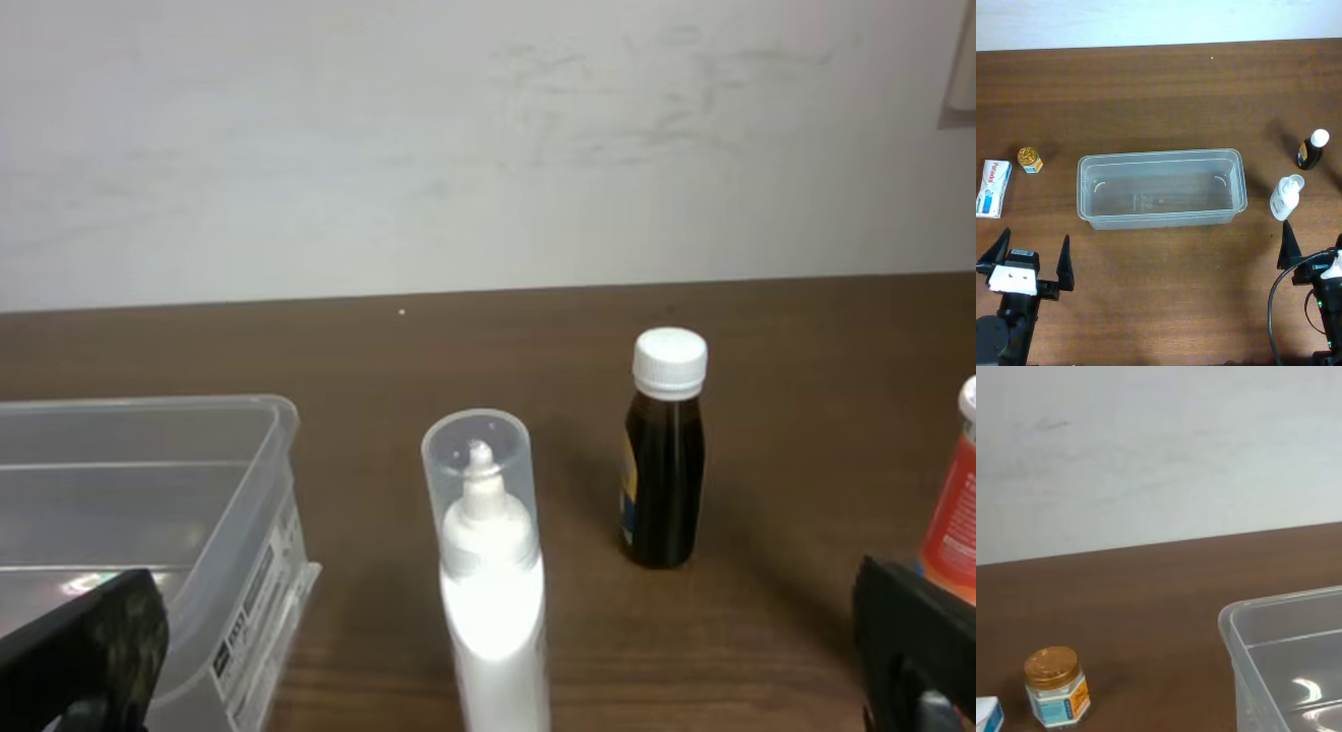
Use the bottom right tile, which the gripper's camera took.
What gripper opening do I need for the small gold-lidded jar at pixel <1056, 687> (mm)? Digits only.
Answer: 43
